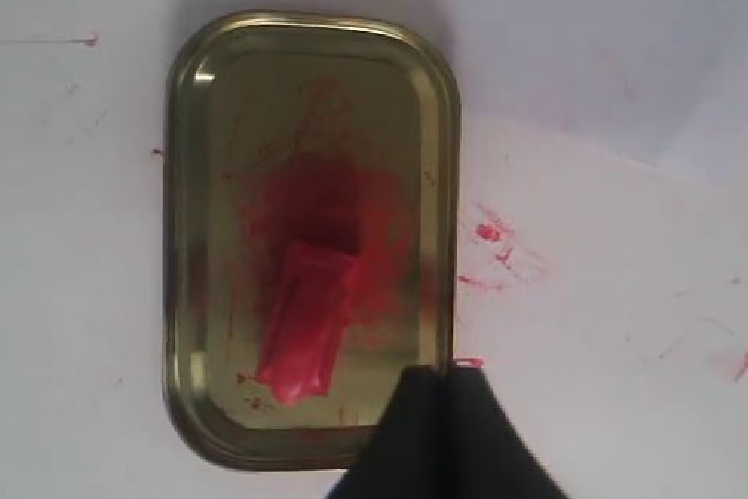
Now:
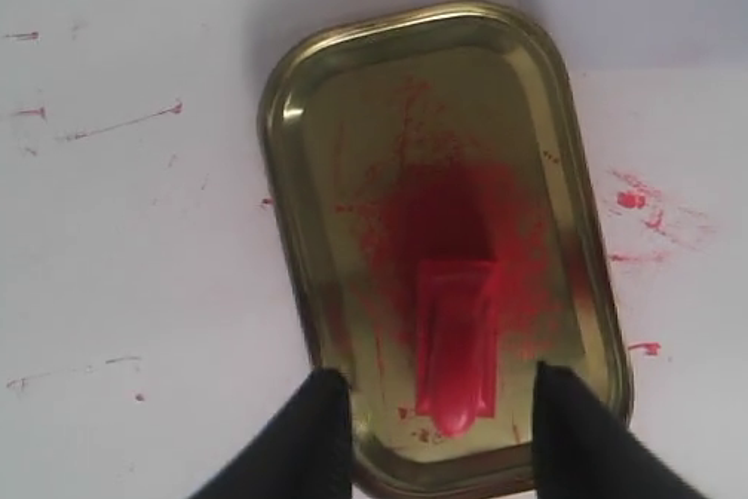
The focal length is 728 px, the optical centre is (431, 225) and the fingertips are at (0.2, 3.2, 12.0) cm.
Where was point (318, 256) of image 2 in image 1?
[194, 215]
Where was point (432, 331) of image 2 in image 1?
[287, 309]
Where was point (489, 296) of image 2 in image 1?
[346, 288]
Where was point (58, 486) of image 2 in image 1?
out of view
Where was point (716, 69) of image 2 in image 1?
[582, 138]
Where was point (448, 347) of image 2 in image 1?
[298, 325]
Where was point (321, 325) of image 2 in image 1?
[181, 283]
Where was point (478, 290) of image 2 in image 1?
[338, 280]
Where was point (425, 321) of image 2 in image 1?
[282, 298]
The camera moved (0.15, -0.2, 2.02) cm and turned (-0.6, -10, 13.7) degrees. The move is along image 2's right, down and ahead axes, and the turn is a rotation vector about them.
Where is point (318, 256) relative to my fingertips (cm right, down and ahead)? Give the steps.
In image 1: (194, 215)
Lens distortion: small, but there's too little parallax to triangulate reliably
Depth by eye ≈ 20.9 cm
Right of the camera = (x - centre x) * depth / focal length = (318 - 431) * 20.9 / 728 = -3.2 cm
Down from the camera = (y - centre y) * depth / focal length = (256 - 225) * 20.9 / 728 = 0.9 cm
From the fingertips = (right, down, depth) - fingertips = (-3.2, 0.9, 20.9) - (0.2, 3.2, 12.0) = (-3.4, -2.3, 8.9) cm
If I closed now, would that point be between the fingertips? no
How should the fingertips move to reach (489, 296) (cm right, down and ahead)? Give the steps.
In image 1: (346, 288)
Lens distortion: small
Corrected for the turn = (346, 288) rotated by (0.6, 10, -13.7) degrees = (489, 283)
Shift in y = 283 - 296 = -13 px
Pixels from centre = 283 - 225 = 58 px
Depth = (focal length * move down - pixels from centre * move ahead) / shift = (728 * (-0.2) - 58 * 2.02) / (-13) = (-145.6 - 117.16) / (-13) = -262.76 / (-13) = 20.2 cm
Right of the camera = (x - centre x) * depth / focal length = (489 - 431) * 20.2 / 728 = 1.6 cm
Down from the camera = (y - centre y) * depth / focal length = (296 - 225) * 20.2 / 728 = 2.0 cm
From the fingertips = (right, down, depth) - fingertips = (1.6, 2.0, 20.2) - (0.2, 3.2, 12.0) = (1.4, -1.2, 8.2) cm
If I closed now, would that point be between the fingertips? no
